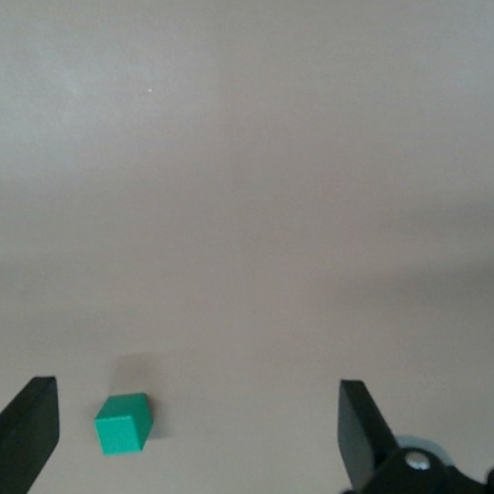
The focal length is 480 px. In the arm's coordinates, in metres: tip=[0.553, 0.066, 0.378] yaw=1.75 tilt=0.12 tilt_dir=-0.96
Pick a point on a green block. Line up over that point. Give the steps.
Green block: pixel (124, 420)
Going straight down, the gripper lands at: (259, 214)
Gap right in the picture ~ -0.158 m
Gap up in the picture ~ -0.237 m
Picture right, in the arm's axes = (cos(yaw), sin(yaw)) = (cos(1.75), sin(1.75)) = (-0.178, 0.984)
Picture up, in the arm's axes = (-sin(yaw), cos(yaw)) = (-0.984, -0.178)
Move = gap right * picture right + gap up * picture up = -0.158 * (-0.178, 0.984) + (-0.237) * (-0.984, -0.178) = (0.261, -0.113) m
Target = tip + move = (0.553, 0.066) + (0.261, -0.113) = (0.814, -0.047) m
Length of the move = sqrt(0.261**2 + (-0.113)**2) = 0.284 m
Lined up before moving (within 0.02 m)? 0.284 >= 0.02, so no
